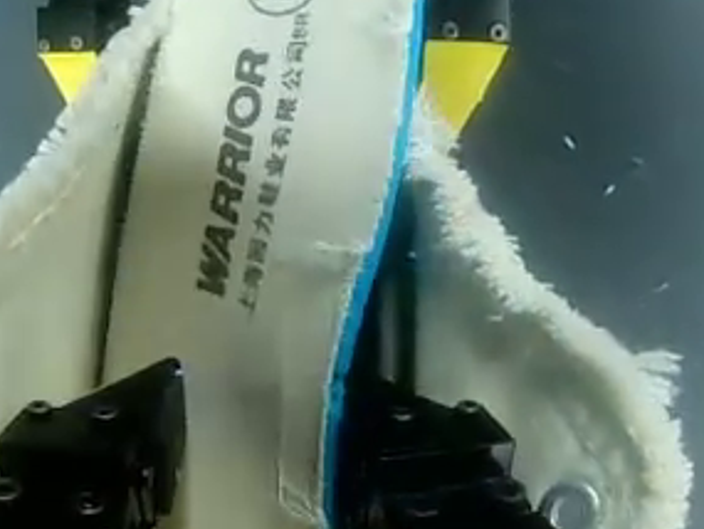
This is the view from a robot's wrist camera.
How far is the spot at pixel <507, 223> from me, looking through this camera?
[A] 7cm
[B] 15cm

[B]

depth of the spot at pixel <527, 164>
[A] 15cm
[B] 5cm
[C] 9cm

[A]

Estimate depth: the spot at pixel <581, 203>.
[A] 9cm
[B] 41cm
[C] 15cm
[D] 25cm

[C]

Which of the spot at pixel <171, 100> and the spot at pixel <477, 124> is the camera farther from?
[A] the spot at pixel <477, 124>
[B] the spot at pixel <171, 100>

[A]

